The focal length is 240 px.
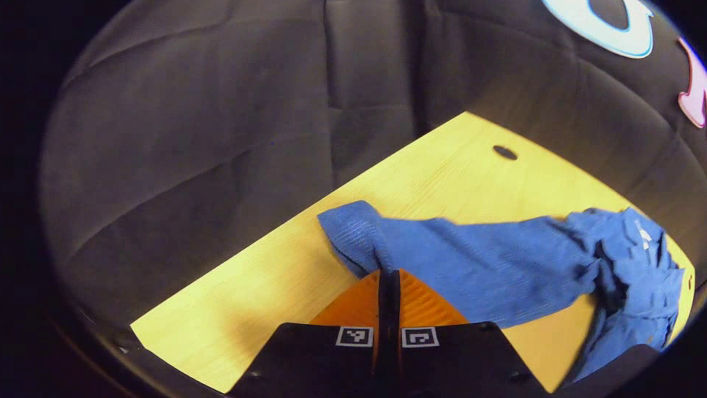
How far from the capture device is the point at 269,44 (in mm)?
350

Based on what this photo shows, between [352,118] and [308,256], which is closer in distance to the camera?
[308,256]

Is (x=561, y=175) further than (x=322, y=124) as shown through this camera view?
No

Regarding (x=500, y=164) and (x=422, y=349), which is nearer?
(x=422, y=349)

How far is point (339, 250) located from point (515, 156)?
14.54 inches

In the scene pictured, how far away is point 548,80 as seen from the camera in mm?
287

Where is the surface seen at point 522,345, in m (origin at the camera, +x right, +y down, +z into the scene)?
(0.127, 0.139, 0.114)

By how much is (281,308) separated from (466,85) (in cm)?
58.5

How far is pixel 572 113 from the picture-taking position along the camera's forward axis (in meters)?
0.290

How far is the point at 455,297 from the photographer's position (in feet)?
0.506

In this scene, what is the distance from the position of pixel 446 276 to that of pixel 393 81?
541mm

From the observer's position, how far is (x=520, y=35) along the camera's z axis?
26.0cm

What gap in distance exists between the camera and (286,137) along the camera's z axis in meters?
0.514

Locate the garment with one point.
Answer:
[623,273]

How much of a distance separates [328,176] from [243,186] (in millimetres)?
239

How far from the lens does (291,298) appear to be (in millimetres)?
169

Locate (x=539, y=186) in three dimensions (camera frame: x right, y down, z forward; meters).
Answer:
(0.291, -0.020, 0.281)

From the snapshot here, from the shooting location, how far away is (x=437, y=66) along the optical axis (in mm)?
456
